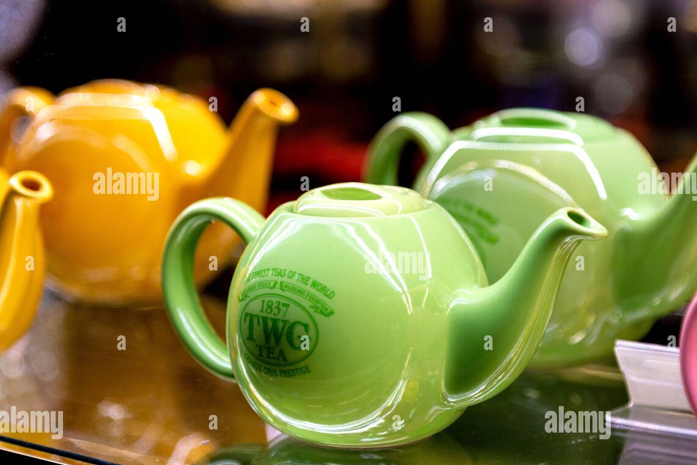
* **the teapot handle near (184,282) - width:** 4.8 cm
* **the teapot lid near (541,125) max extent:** 7.8 cm
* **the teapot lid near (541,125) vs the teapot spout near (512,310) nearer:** the teapot spout
